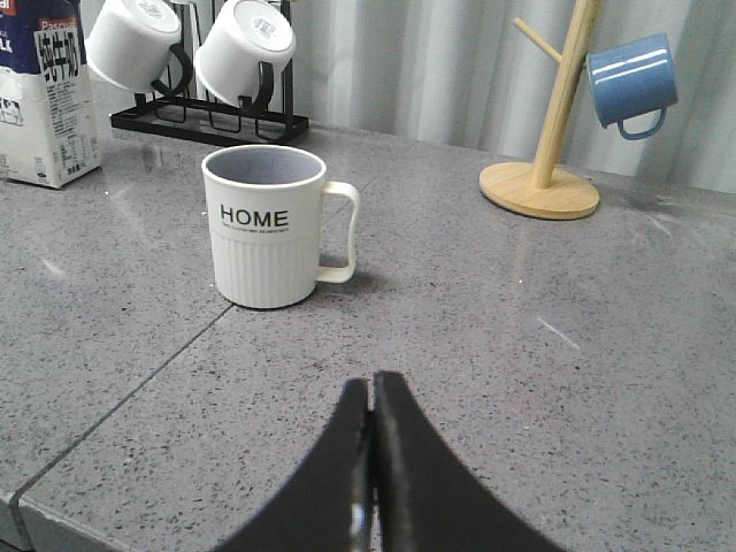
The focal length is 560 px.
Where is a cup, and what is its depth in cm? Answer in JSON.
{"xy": [265, 190], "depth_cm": 35.0}
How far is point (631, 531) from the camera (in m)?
0.269
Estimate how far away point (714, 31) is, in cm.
65.6
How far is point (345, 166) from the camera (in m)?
0.664
